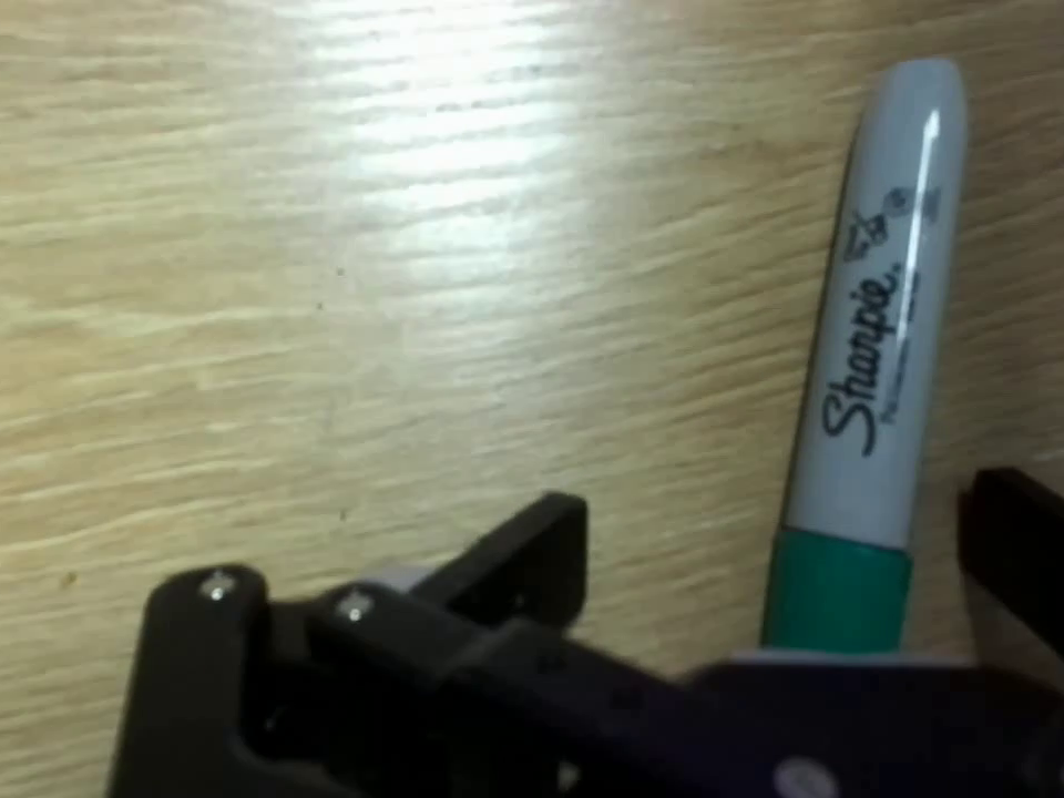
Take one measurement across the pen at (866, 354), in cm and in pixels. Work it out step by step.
Actual span ≈ 2.0 cm
Opposite edges: (813, 347), (934, 363)
Span in the image = sqrt((934 - 813)^2 + (363 - 347)^2) = 122 px
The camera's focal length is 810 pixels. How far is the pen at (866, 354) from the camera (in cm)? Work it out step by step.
Depth = focal length * actual span / span in the image = 810 * 2.0 / 122 = 13.3 cm
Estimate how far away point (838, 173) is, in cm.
15.4
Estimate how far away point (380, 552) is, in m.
0.139
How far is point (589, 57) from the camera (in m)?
0.148
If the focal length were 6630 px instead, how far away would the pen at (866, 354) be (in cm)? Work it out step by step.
Depth = focal length * actual span / span in the image = 6630 * 2.0 / 122 = 108.7 cm
